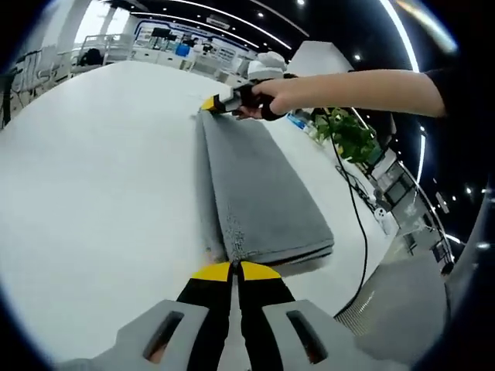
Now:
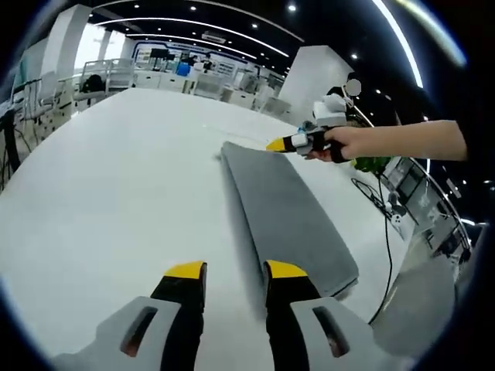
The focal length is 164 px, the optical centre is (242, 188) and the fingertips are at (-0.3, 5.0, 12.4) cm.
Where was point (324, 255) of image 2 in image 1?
[296, 220]
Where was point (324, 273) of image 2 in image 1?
[295, 234]
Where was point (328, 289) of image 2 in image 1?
[298, 246]
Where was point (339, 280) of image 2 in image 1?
[310, 241]
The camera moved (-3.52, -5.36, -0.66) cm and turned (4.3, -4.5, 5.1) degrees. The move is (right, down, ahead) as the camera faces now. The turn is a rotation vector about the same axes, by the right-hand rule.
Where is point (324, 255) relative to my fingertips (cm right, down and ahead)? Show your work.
Same point in image 1: (296, 220)
Lens distortion: too large to triangulate
Depth by eye ≈ 19.7 cm
Right of the camera ≈ 11.6 cm
Down from the camera ≈ 9.5 cm
From the fingertips = (right, down, depth) - fingertips = (11.6, 9.5, 19.7) - (-0.3, 5.0, 12.4) = (11.9, 4.5, 7.3) cm
If I closed now, would that point be between the fingertips? no
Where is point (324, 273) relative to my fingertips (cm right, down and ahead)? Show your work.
Same point in image 1: (295, 234)
Lens distortion: too large to triangulate
Depth by eye ≈ 16.9 cm
Right of the camera ≈ 10.5 cm
Down from the camera ≈ 10.9 cm
From the fingertips = (right, down, depth) - fingertips = (10.5, 10.9, 16.9) - (-0.3, 5.0, 12.4) = (10.8, 5.9, 4.5) cm
If I closed now, would that point be between the fingertips? no
